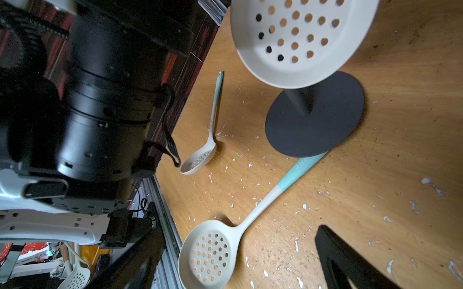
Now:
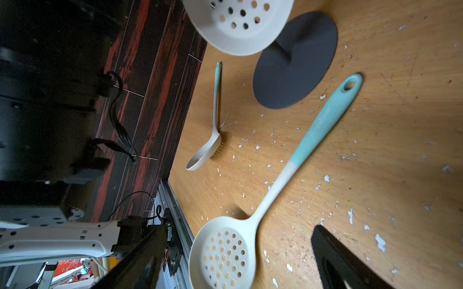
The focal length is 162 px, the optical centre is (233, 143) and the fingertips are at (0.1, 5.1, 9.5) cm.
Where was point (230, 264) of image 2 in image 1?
[214, 262]
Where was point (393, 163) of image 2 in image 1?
[353, 206]
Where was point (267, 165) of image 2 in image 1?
[257, 184]
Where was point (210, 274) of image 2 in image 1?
[195, 267]
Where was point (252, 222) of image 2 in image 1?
[238, 230]
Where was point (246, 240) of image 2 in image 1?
[231, 245]
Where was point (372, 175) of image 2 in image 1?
[338, 212]
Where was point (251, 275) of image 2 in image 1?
[229, 275]
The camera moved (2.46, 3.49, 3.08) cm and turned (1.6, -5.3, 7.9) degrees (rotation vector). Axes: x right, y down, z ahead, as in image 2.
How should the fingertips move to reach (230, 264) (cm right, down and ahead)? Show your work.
Same point in image 1: (214, 262)
Lens distortion: small, but non-square pixels can throw off triangulation
Depth by eye ≈ 23.5 cm
Right of the camera ≈ -0.5 cm
Down from the camera ≈ 16.4 cm
From the fingertips = (right, down, depth) - fingertips = (-0.5, 16.4, 23.5) - (0.1, 5.1, 9.5) = (-0.6, 11.3, 14.0) cm
Between the fingers? no
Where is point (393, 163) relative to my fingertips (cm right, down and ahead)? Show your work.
Same point in image 1: (353, 206)
Lens distortion: small, but non-square pixels can throw off triangulation
Depth by eye ≈ 13.4 cm
Right of the camera = (x - centre x) * depth / focal length = (393 - 233) * 13.4 / 162 = 13.2 cm
Down from the camera = (y - centre y) * depth / focal length = (163 - 143) * 13.4 / 162 = 1.7 cm
From the fingertips = (right, down, depth) - fingertips = (13.2, 1.7, 13.4) - (0.1, 5.1, 9.5) = (13.1, -3.4, 3.9) cm
Between the fingers? no
